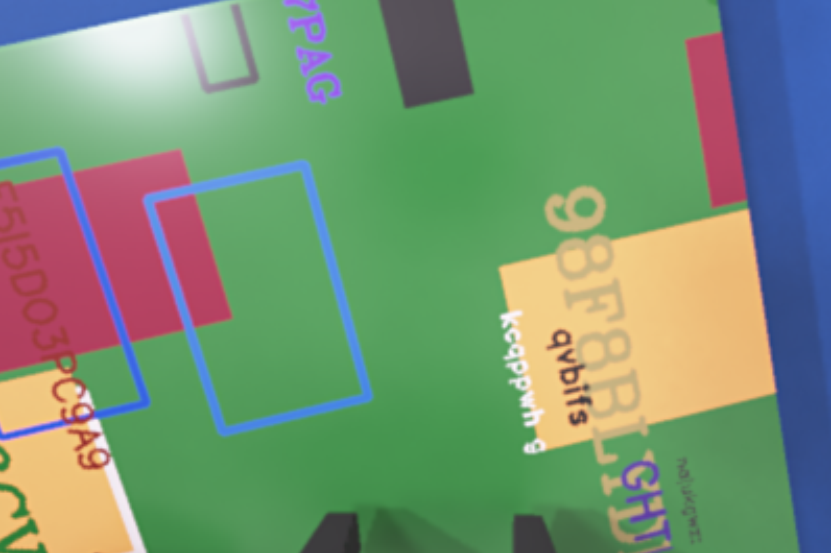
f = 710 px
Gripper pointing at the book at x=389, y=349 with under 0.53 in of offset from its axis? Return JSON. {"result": false}
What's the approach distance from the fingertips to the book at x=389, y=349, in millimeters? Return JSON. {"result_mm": 15}
